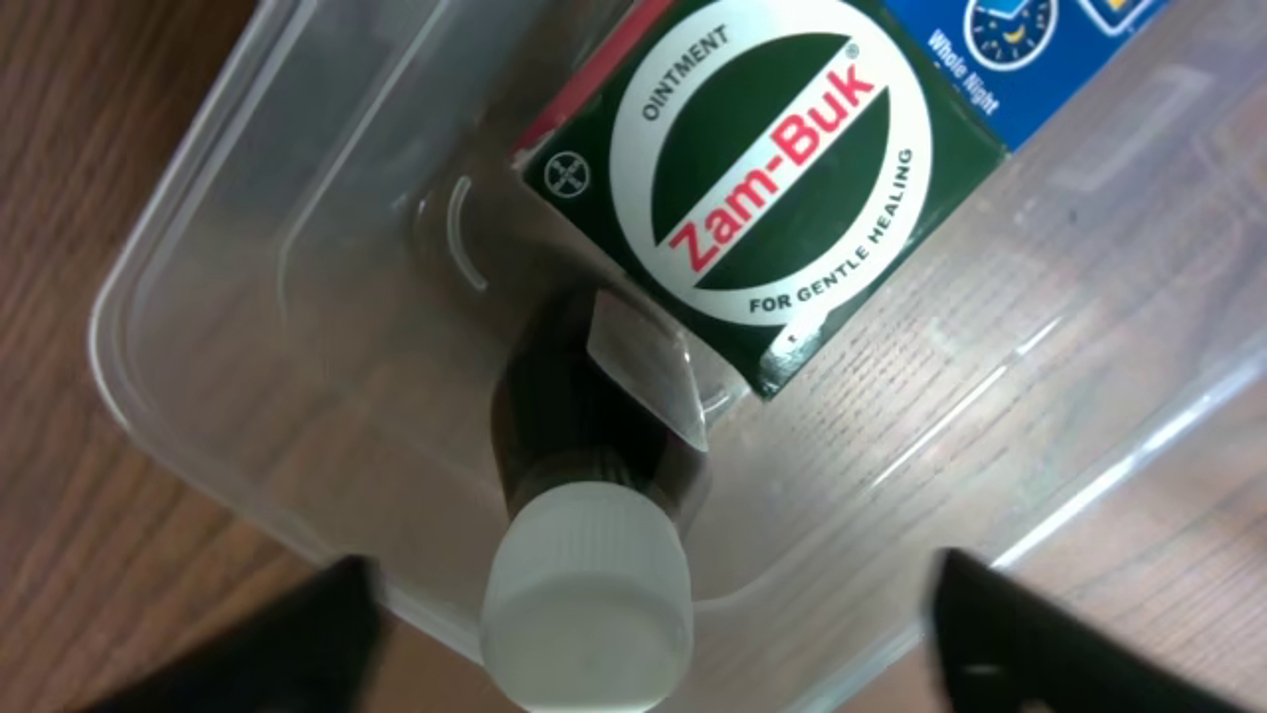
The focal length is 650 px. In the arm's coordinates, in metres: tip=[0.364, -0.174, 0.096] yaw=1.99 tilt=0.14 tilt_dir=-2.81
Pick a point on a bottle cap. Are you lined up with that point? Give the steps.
Bottle cap: at (586, 636)
Going straight down, the gripper lands at: (631, 586)
Offset right in the image: about -0.005 m
Offset up in the image: about 0.000 m
Image right, in the arm's axes = (cos(yaw), sin(yaw)) = (cos(1.99), sin(1.99)) = (-0.407, 0.913)
Image up, in the arm's axes = (-sin(yaw), cos(yaw)) = (-0.913, -0.407)
Move = offset right * image right + offset up * image up = -0.005 * (-0.407, 0.913) + 0.000 * (-0.913, -0.407) = (0.002, -0.005) m
Goal = tip + move = (0.364, -0.174) + (0.002, -0.005) = (0.366, -0.179) m
Distance to move = sqrt(0.002^2 + (-0.005)^2) = 0.005 m
Lined up (within 0.02 m)? 0.005 < 0.02, so yes
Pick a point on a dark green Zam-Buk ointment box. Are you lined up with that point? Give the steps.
Dark green Zam-Buk ointment box: at (767, 149)
Going straight down, the gripper lands at: (631, 586)
Offset right in the image: about 0.022 m
Offset up in the image: about 0.062 m
Image right, in the arm's axes = (cos(yaw), sin(yaw)) = (cos(1.99), sin(1.99)) = (-0.407, 0.913)
Image up, in the arm's axes = (-sin(yaw), cos(yaw)) = (-0.913, -0.407)
Move = offset right * image right + offset up * image up = 0.022 * (-0.407, 0.913) + 0.062 * (-0.913, -0.407) = (-0.066, -0.005) m
Goal = tip + move = (0.364, -0.174) + (-0.066, -0.005) = (0.298, -0.179) m
Distance to move = sqrt((-0.066)^2 + (-0.005)^2) = 0.066 m
Lined up (within 0.02 m)? 0.066 >= 0.02, so no
